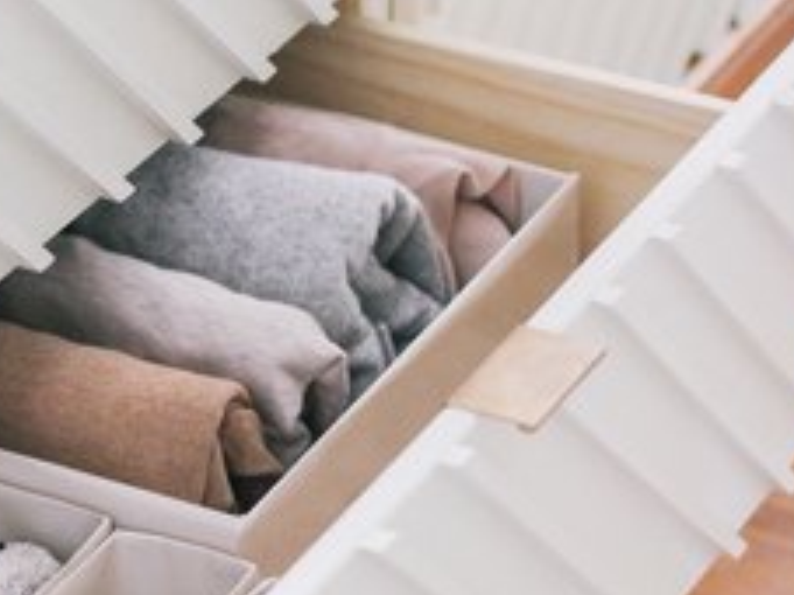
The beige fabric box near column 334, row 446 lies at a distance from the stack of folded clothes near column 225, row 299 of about 0.11 m.
